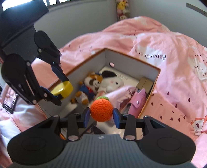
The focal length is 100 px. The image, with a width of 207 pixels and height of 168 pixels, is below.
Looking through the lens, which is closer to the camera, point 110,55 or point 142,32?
point 110,55

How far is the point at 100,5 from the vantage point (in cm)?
130.1

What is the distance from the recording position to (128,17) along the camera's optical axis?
5.327ft

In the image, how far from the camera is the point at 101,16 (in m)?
1.463

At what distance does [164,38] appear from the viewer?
16.53 inches

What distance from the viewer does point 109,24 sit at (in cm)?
168.4

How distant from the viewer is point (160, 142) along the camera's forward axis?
46 millimetres

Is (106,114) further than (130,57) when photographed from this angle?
No

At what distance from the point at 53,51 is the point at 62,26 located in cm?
133.0

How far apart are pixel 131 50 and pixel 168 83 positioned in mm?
251

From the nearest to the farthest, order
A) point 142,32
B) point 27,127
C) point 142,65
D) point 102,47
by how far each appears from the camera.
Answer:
point 27,127 < point 142,65 < point 102,47 < point 142,32

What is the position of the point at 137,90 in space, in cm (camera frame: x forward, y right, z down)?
(27.7, 10.7, 1.0)

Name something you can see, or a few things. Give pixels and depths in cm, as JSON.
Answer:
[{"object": "orange crocheted ball", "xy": [101, 110], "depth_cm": 13.3}]

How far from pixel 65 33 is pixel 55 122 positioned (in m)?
1.507

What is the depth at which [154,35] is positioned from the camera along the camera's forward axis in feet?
1.490

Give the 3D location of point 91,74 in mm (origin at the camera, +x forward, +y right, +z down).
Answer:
(329, -34, -42)

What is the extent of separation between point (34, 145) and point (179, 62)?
19.97 inches

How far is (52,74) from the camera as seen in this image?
0.326m
